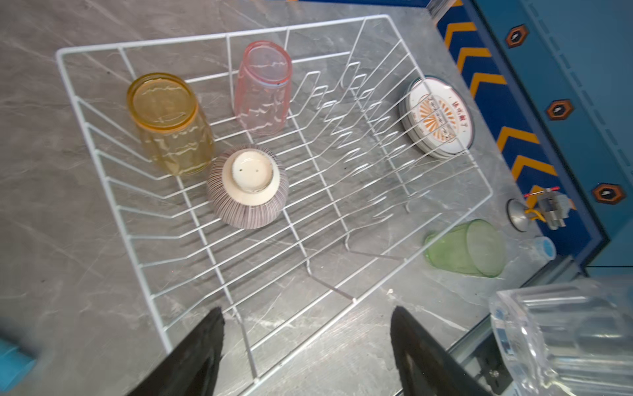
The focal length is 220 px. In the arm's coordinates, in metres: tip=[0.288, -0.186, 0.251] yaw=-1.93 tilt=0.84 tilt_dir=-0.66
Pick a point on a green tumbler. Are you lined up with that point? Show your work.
Green tumbler: at (469, 252)
Spot straight below the gripper: (251, 290)
Gap right in the picture ≈ 0.305 m
Gap up in the picture ≈ 0.045 m
Picture right, in the arm's axes = (cos(yaw), sin(yaw)) = (cos(-1.93), sin(-1.93)) = (-0.352, -0.936)
Picture up, in the arm's axes = (-sin(yaw), cos(yaw)) = (0.936, -0.352)
Move = gap right × picture right + gap up × picture up = 0.305 × (-0.352, -0.936) + 0.045 × (0.936, -0.352) = (-0.065, -0.301) m
New position = tip + move = (0.288, -0.186) + (-0.065, -0.301) = (0.223, -0.487) m
Distance to move = √((-0.065)² + (-0.301)²) = 0.308 m
Lined up (within 0.02 m)? 0.308 ≥ 0.02, so no
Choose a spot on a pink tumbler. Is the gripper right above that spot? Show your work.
Pink tumbler: at (262, 92)
Spot straight below the gripper: (251, 290)
Gap right in the picture ≈ -0.013 m (measured in the arm's xy plane; from this camera angle, the point appears right of the landing spot)
Gap up in the picture ≈ 0.219 m
Picture right, in the arm's axes = (cos(yaw), sin(yaw)) = (cos(-1.93), sin(-1.93)) = (-0.352, -0.936)
Picture up, in the arm's axes = (-sin(yaw), cos(yaw)) = (0.936, -0.352)
Move = gap right × picture right + gap up × picture up = -0.013 × (-0.352, -0.936) + 0.219 × (0.936, -0.352) = (0.210, -0.065) m
New position = tip + move = (0.288, -0.186) + (0.210, -0.065) = (0.498, -0.251) m
Distance to move = √(0.210² + (-0.065)²) = 0.220 m
Lined up (within 0.02 m)? 0.220 ≥ 0.02, so no
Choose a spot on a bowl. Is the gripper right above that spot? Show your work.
Bowl: at (247, 183)
Spot straight below the gripper: (251, 290)
Gap right in the picture ≈ -0.020 m
Gap up in the picture ≈ 0.114 m
Picture right, in the arm's axes = (cos(yaw), sin(yaw)) = (cos(-1.93), sin(-1.93)) = (-0.352, -0.936)
Picture up, in the arm's axes = (-sin(yaw), cos(yaw)) = (0.936, -0.352)
Move = gap right × picture right + gap up × picture up = -0.020 × (-0.352, -0.936) + 0.114 × (0.936, -0.352) = (0.114, -0.021) m
New position = tip + move = (0.288, -0.186) + (0.114, -0.021) = (0.402, -0.207) m
Distance to move = √(0.114² + (-0.021)²) = 0.116 m
Lined up (within 0.02 m)? 0.116 ≥ 0.02, so no
